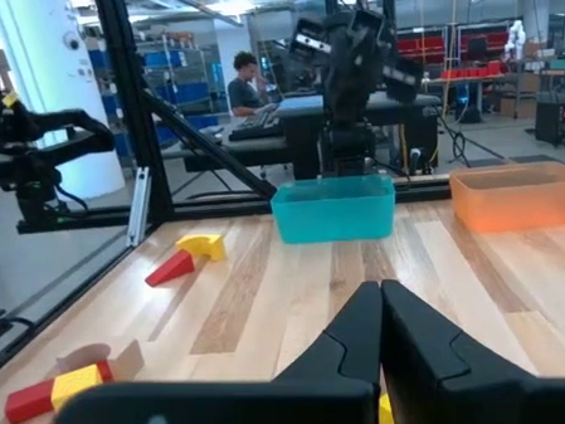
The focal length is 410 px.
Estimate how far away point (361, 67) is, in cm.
53.2
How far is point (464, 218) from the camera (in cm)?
63.7
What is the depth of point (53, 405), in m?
0.311
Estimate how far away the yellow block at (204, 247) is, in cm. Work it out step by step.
Actual size: about 6.8 cm
Opposite edges: (176, 247), (223, 247)
Size in pixels = 223 - 176 = 47 px
Distance = focal length * actual size / size in pixels = 410 * 6.8 / 47 = 59.3 cm
